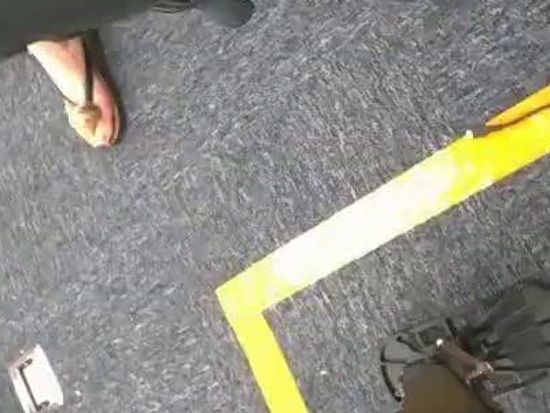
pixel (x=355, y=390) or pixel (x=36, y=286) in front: pixel (x=355, y=390)
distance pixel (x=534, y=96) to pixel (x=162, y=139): 0.548 metres
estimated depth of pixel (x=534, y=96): 0.592 metres
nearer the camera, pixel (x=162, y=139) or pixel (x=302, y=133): pixel (x=302, y=133)
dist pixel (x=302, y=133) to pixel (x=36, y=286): 0.626 metres
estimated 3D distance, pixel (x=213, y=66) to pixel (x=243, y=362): 0.421 metres
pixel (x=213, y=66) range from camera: 0.850 metres
